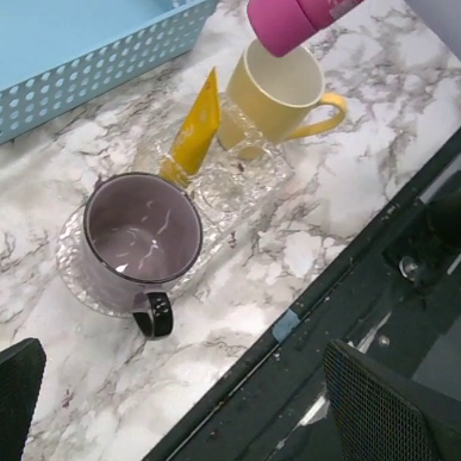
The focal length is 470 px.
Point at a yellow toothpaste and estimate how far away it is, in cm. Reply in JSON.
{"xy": [198, 130], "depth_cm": 34.1}
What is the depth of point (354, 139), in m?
0.570
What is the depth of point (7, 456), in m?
0.123
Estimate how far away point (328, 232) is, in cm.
51.1
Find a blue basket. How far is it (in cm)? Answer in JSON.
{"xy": [11, 64], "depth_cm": 44.4}
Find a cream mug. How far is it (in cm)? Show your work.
Location: (297, 94)
Edges: (255, 124), (317, 61)
Size in pixels = √((317 - 255)² + (124 - 61)²) = 88 px
Physical size ≈ 8.6 cm
Depth = focal length · physical size / size in pixels = 470 · 8.6 / 88 = 45.9 cm
